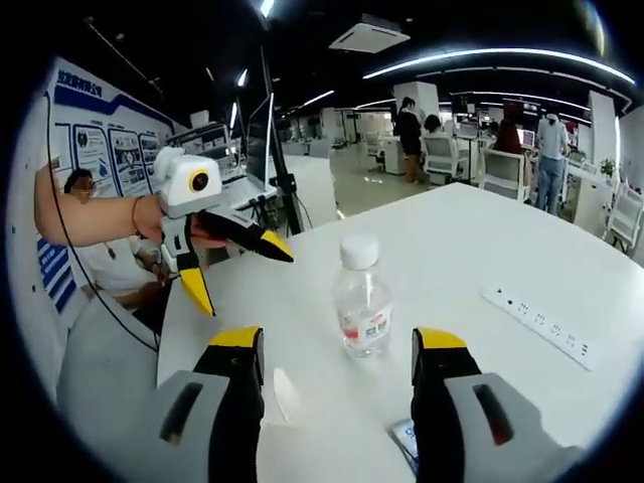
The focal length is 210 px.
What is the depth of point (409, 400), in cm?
17.9
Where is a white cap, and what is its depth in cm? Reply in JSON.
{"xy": [358, 249], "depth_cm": 16.9}
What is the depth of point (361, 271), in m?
0.177
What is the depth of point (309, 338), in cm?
29.0
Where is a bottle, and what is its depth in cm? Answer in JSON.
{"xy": [360, 291], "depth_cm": 18.1}
